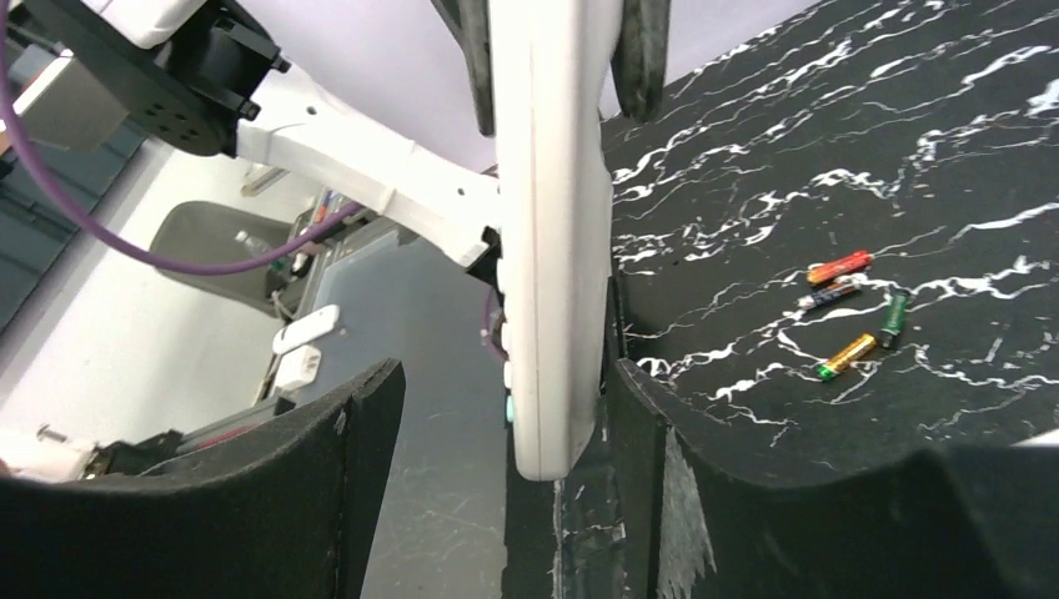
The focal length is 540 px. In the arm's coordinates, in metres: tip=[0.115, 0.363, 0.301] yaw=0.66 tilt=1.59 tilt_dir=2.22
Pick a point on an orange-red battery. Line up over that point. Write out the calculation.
Orange-red battery: at (847, 265)
Going straight down, the gripper lands at: (774, 587)
Gap right in the image ≈ 0.117 m
Gap up in the image ≈ 0.198 m
Image right, in the arm's axes = (cos(yaw), sin(yaw)) = (cos(0.66), sin(0.66)) = (0.790, 0.613)
Image up, in the arm's axes = (-sin(yaw), cos(yaw)) = (-0.613, 0.790)
Move = gap right × image right + gap up × image up = 0.117 × (0.790, 0.613) + 0.198 × (-0.613, 0.790) = (-0.029, 0.228) m
New position = tip + move = (0.115, 0.363) + (-0.029, 0.228) = (0.086, 0.591) m
Distance to move = √((-0.029)² + 0.228²) = 0.230 m
Lined up to begin with (within 0.02 m)? 0.230 ≥ 0.02, so no
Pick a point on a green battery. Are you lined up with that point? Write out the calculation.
Green battery: at (898, 302)
Going straight down, the gripper lands at: (774, 587)
Gap right in the image ≈ 0.133 m
Gap up in the image ≈ 0.154 m
Image right, in the arm's axes = (cos(yaw), sin(yaw)) = (cos(0.66), sin(0.66)) = (0.790, 0.613)
Image up, in the arm's axes = (-sin(yaw), cos(yaw)) = (-0.613, 0.790)
Move = gap right × image right + gap up × image up = 0.133 × (0.790, 0.613) + 0.154 × (-0.613, 0.790) = (0.011, 0.203) m
New position = tip + move = (0.115, 0.363) + (0.011, 0.203) = (0.126, 0.566) m
Distance to move = √(0.011² + 0.203²) = 0.203 m
Lined up (within 0.02 m)? 0.203 ≥ 0.02, so no
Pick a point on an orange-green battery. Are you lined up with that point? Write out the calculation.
Orange-green battery: at (851, 355)
Going straight down, the gripper lands at: (774, 587)
Gap right in the image ≈ 0.093 m
Gap up in the image ≈ 0.128 m
Image right, in the arm's axes = (cos(yaw), sin(yaw)) = (cos(0.66), sin(0.66)) = (0.790, 0.613)
Image up, in the arm's axes = (-sin(yaw), cos(yaw)) = (-0.613, 0.790)
Move = gap right × image right + gap up × image up = 0.093 × (0.790, 0.613) + 0.128 × (-0.613, 0.790) = (-0.005, 0.158) m
New position = tip + move = (0.115, 0.363) + (-0.005, 0.158) = (0.110, 0.521) m
Distance to move = √((-0.005)² + 0.158²) = 0.158 m
Lined up (within 0.02 m)? 0.158 ≥ 0.02, so no
